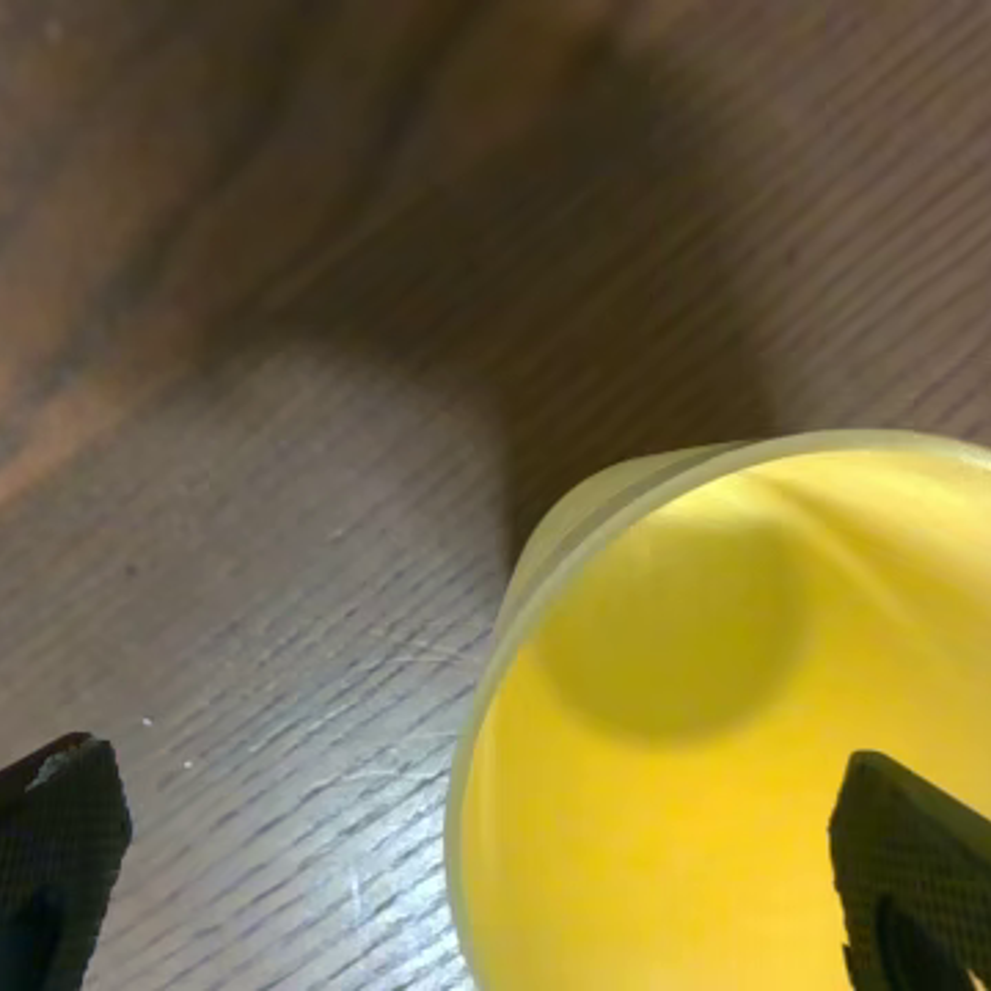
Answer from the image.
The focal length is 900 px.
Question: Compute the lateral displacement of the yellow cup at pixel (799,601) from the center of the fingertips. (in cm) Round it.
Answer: right: 6 centimetres

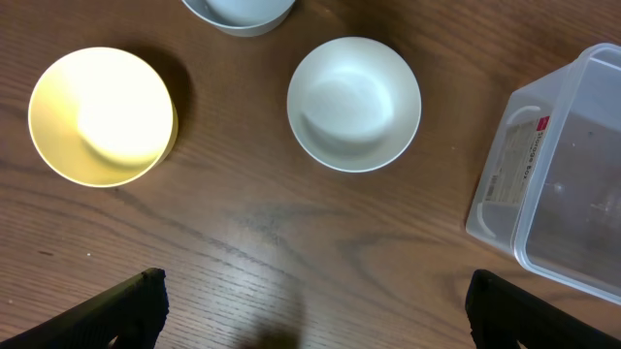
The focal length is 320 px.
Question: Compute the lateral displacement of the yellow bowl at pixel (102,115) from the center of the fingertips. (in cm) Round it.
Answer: left: 21 centimetres

